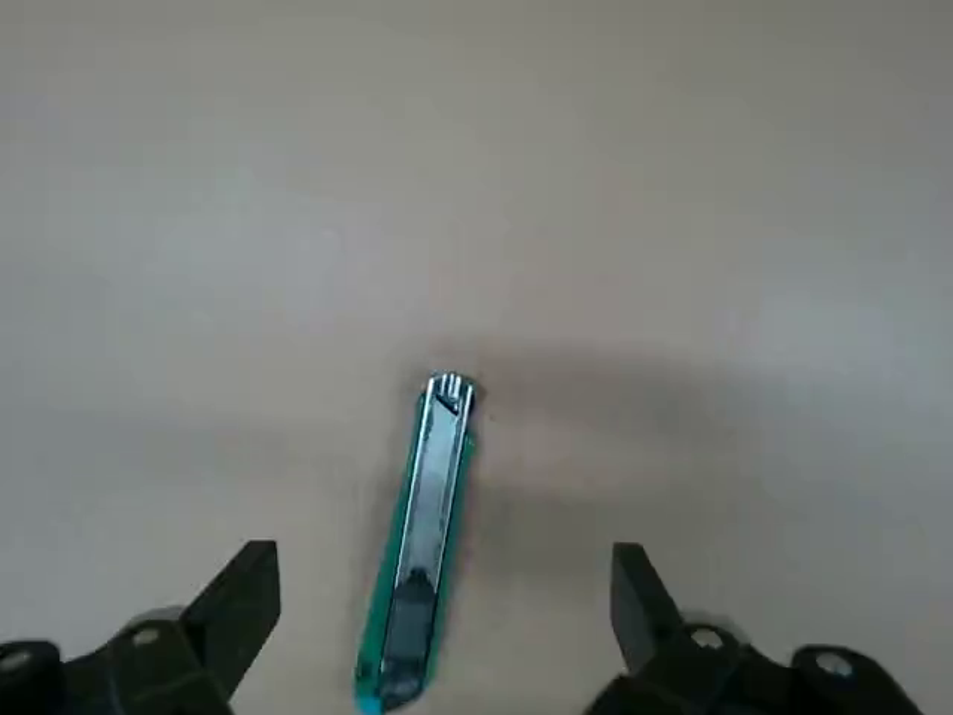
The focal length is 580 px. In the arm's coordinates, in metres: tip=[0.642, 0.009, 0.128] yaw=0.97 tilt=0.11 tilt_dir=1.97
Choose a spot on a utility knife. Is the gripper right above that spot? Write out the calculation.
Utility knife: pixel (419, 559)
Spot straight below the gripper: (451, 462)
Offset right in the picture ≈ -0.015 m
Offset up in the picture ≈ -0.047 m
Picture right, in the arm's axes = (cos(yaw), sin(yaw)) = (cos(0.97), sin(0.97)) = (0.565, 0.825)
Picture up, in the arm's axes = (-sin(yaw), cos(yaw)) = (-0.825, 0.565)
Move = offset right × picture right + offset up × picture up = -0.015 × (0.565, 0.825) + (-0.047) × (-0.825, 0.565) = (0.030, -0.039) m
Target = tip + move = (0.642, 0.009) + (0.030, -0.039) = (0.672, -0.030) m
Length of the move = √(0.030² + (-0.039)²) = 0.049 m
Lined up (within 0.02 m)? 0.049 ≥ 0.02, so no
